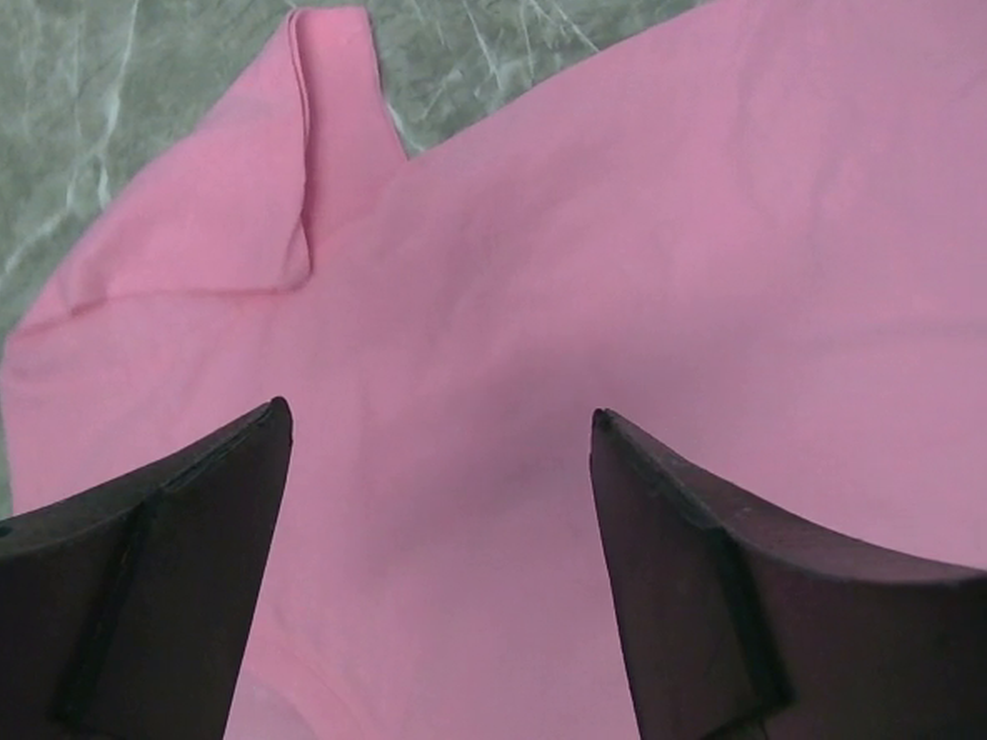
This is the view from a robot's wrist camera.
<question>Is the light pink t-shirt at 724,235 farther than 200 millimetres from the gripper's fingertips by straight-line distance? Write 1 for yes and 0 for no.</question>
<answer>1</answer>
<question>Along the camera's axes, how far is it from the light pink t-shirt at 724,235 to the marble at 84,52 in each of left/right, up/down and forward/back? Use millimetres. No need to be exact.</question>
<answer>left 323 millimetres, up 91 millimetres, back 7 millimetres</answer>
